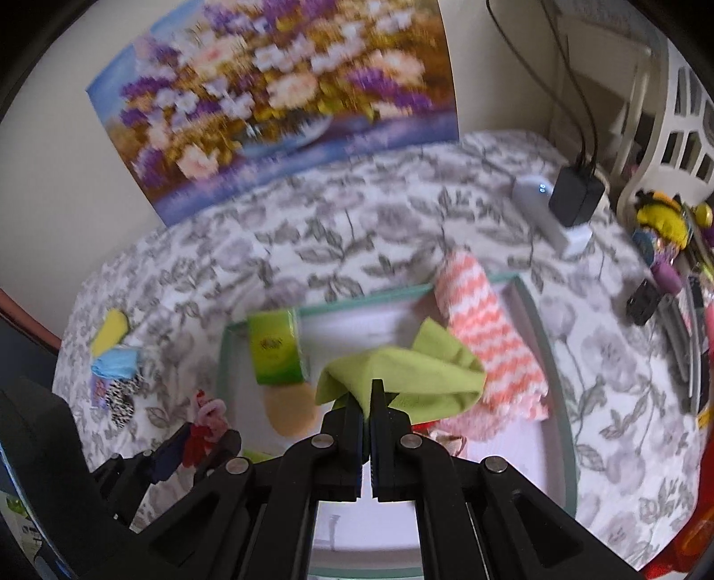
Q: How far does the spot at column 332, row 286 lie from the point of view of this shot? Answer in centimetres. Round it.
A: 29 cm
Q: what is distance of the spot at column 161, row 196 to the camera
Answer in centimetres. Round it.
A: 40 cm
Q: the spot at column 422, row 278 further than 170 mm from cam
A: yes
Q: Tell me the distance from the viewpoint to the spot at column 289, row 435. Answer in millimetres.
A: 212 mm
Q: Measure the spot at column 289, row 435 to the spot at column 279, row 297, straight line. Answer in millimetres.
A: 152 mm
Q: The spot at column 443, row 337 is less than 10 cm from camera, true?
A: no
